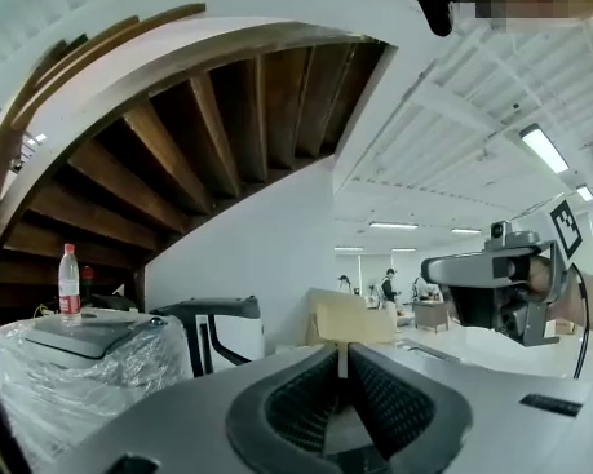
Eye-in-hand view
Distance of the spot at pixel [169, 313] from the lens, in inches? 42.7in
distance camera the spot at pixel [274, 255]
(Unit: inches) 69.1in
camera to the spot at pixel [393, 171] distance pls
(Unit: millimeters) 2310mm
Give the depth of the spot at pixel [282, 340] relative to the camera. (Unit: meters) 1.613m
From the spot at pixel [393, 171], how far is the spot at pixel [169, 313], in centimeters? 272.6cm
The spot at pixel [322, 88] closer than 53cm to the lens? No
